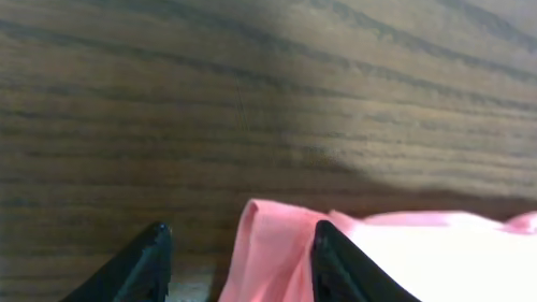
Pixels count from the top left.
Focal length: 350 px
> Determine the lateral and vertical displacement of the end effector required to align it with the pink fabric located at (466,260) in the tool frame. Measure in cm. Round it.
8 centimetres to the right / 3 centimetres down
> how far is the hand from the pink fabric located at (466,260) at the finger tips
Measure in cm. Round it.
9 centimetres
